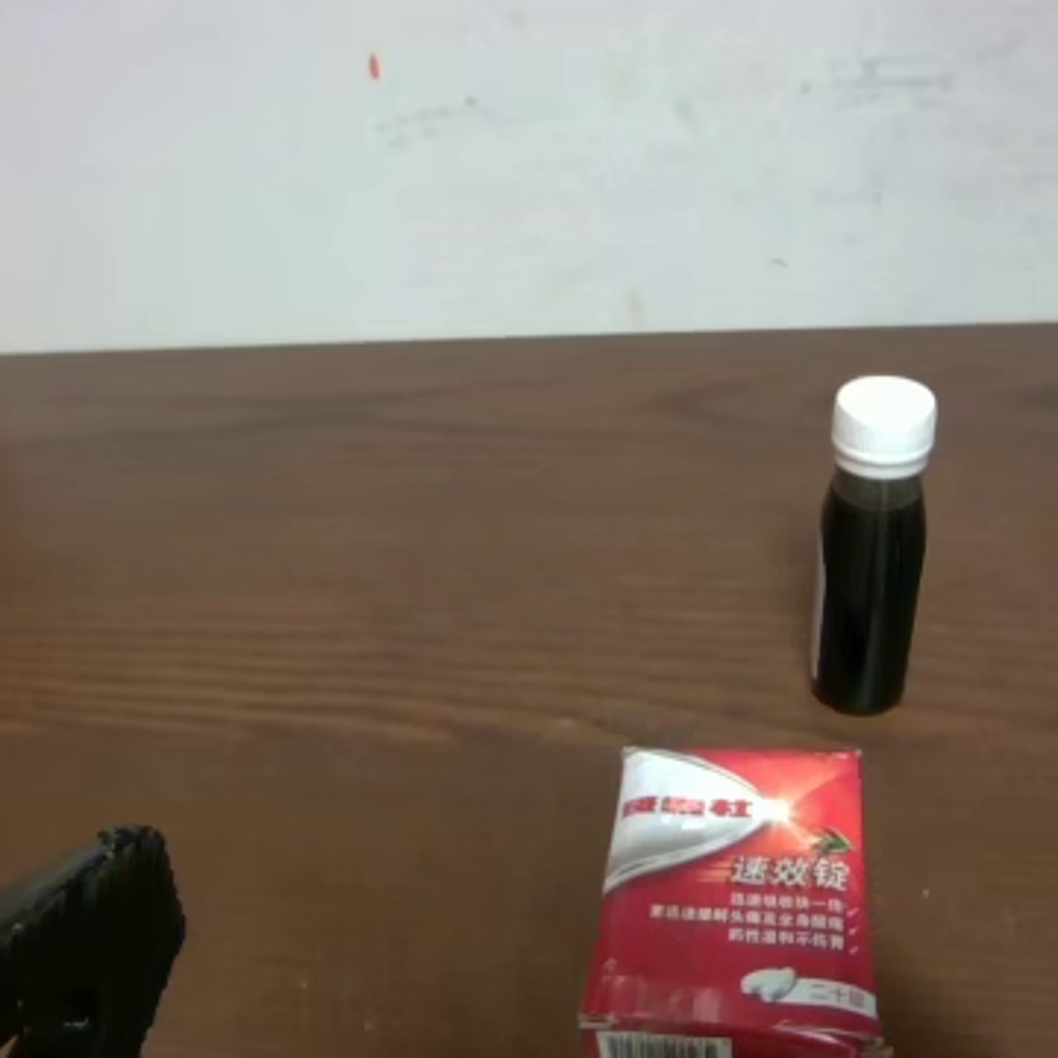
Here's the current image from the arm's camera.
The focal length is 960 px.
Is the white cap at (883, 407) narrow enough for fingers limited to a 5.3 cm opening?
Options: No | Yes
Yes
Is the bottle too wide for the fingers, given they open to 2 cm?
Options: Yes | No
Yes
